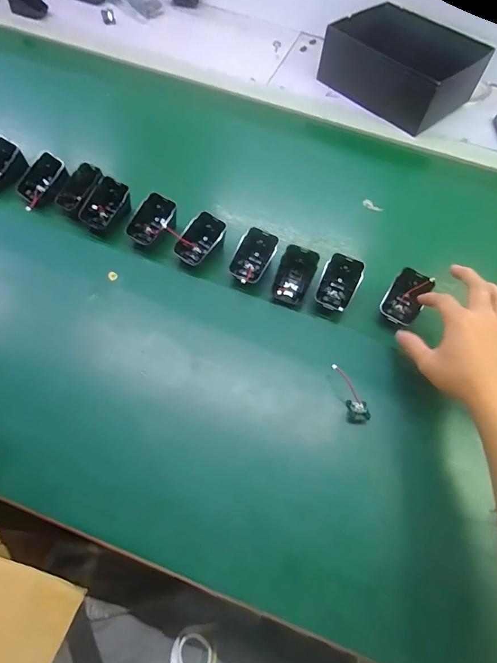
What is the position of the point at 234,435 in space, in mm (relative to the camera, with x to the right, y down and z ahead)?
(-15, 108, 392)

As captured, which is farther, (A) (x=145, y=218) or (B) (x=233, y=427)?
(A) (x=145, y=218)

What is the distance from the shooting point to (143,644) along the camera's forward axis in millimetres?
423

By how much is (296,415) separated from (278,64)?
2.308ft

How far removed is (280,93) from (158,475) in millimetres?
685

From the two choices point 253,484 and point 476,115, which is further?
point 476,115

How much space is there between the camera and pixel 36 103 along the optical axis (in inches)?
35.91

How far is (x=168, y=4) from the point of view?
835 millimetres

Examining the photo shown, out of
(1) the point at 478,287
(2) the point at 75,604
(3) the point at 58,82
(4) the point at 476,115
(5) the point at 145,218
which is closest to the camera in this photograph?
(2) the point at 75,604

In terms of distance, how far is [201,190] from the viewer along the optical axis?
1.061m

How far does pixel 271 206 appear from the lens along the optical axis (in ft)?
3.520

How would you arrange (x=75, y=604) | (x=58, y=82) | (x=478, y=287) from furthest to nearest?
(x=58, y=82) > (x=478, y=287) > (x=75, y=604)

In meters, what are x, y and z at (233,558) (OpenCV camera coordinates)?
(-0.014, 0.211, 0.347)

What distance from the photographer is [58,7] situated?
0.791 meters

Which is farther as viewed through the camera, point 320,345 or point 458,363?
point 320,345

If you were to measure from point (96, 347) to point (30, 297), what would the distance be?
0.105 meters

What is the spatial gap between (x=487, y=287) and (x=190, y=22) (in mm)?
805

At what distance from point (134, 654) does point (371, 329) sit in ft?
1.498

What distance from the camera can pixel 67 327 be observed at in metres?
0.451

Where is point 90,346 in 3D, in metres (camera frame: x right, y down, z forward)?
(-0.185, 0.018, 0.444)

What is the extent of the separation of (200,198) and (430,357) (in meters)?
0.886

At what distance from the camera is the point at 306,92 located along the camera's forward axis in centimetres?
71.6

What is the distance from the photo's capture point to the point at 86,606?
428mm
